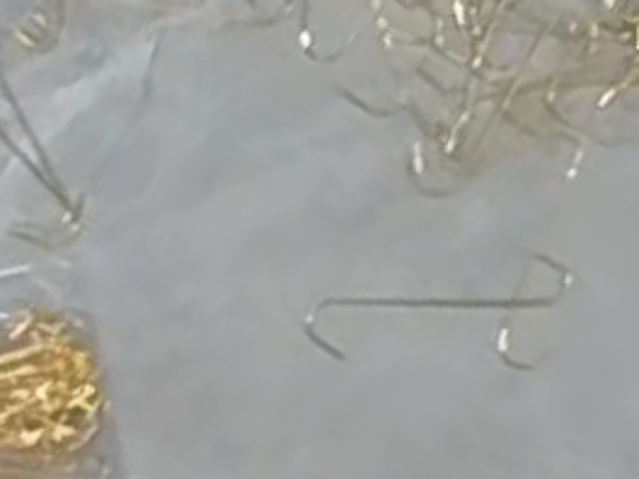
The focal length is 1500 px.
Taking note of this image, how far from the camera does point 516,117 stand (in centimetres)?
37.5

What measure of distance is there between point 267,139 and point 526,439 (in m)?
0.101

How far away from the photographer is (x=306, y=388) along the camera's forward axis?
0.354 m

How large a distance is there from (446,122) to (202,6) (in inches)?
2.90

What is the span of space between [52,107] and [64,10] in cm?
2.9

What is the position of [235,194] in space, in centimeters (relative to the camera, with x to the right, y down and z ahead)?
(-2.0, -1.1, 37.6)

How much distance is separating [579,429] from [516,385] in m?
0.018

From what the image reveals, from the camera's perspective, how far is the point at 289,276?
366 mm

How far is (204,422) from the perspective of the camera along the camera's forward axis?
35.4 cm

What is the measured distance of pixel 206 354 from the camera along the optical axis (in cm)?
36.1

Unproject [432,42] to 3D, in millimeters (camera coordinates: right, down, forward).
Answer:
(29, -51, 388)

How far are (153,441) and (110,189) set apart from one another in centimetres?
6.6

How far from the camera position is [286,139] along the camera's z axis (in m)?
0.381

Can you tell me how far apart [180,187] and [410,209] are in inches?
2.25

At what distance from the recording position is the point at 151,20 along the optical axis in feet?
1.315

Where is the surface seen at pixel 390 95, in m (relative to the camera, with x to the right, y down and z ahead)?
(0.018, -0.037, 0.383)

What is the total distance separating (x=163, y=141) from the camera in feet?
1.261

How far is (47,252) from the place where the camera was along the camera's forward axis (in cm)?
37.7
